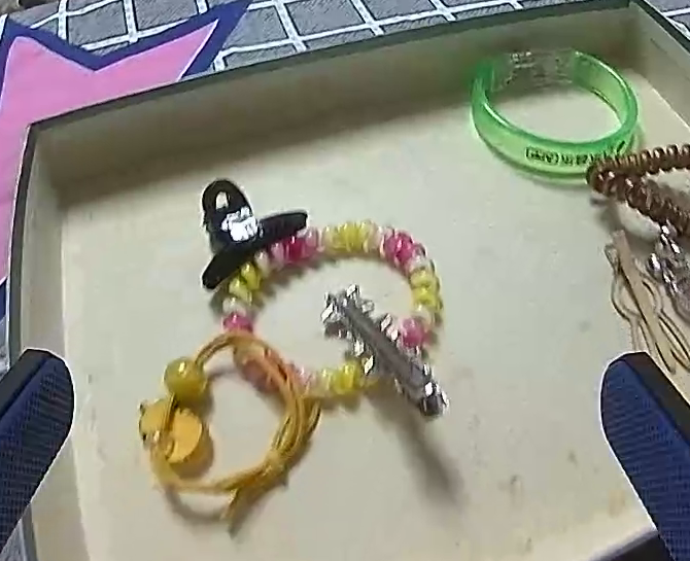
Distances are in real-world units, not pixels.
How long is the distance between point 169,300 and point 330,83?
110 millimetres

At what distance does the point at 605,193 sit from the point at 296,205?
117 mm

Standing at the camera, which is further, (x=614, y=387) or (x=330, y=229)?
(x=330, y=229)

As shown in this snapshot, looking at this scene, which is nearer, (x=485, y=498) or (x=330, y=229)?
(x=485, y=498)

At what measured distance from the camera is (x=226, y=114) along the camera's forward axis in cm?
24.7

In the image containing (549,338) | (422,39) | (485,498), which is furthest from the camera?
(422,39)

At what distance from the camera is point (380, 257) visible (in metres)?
0.223

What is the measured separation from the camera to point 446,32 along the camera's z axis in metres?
0.256

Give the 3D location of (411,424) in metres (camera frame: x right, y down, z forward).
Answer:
(0.020, 0.044, 0.189)

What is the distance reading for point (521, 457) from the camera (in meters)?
0.180

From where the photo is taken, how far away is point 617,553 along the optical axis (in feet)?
0.437

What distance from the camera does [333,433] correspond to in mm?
189

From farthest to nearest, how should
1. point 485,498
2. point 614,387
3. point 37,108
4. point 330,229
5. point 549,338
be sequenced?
point 37,108
point 330,229
point 549,338
point 485,498
point 614,387

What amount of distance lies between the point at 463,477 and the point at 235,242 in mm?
106

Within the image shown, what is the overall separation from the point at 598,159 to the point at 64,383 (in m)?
0.200

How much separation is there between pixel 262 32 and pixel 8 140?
145 millimetres

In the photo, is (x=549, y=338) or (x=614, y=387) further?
(x=549, y=338)

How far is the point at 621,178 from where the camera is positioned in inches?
8.68

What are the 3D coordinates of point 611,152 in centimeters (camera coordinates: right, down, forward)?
(10.6, -4.8, 23.4)

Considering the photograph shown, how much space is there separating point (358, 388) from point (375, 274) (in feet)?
0.142

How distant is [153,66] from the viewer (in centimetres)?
30.8

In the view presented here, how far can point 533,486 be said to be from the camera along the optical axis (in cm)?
17.5

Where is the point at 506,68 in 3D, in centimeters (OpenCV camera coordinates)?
(7.3, -9.3, 26.7)
